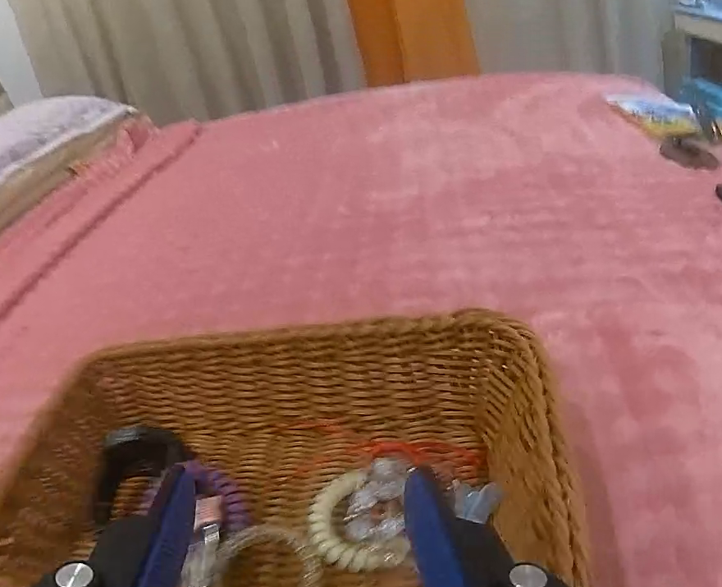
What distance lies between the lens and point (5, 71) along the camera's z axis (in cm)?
157.5

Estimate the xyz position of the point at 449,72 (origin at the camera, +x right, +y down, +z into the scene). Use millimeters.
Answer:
(338, -816, 1727)

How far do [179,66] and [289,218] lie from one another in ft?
5.140

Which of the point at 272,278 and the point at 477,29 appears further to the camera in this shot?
the point at 477,29

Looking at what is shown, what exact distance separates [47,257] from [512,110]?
32.16 inches

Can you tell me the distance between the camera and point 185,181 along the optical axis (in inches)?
33.04

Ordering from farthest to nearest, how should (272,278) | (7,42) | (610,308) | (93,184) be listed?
(7,42) → (93,184) → (272,278) → (610,308)

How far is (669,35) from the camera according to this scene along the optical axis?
150.2 cm

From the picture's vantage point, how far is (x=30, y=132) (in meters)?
0.937

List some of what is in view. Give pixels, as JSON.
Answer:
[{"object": "clear ring", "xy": [269, 576]}, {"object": "red cord", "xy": [413, 453]}]

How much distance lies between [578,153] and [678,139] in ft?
0.615

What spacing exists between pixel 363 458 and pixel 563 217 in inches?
13.31

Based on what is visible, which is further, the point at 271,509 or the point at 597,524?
the point at 271,509

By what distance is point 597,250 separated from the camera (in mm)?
413

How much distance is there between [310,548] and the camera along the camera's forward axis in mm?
202

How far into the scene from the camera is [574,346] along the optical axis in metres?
0.317

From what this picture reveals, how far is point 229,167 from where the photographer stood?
852mm

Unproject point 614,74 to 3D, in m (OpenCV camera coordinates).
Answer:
(0.977, -0.853, 1.627)
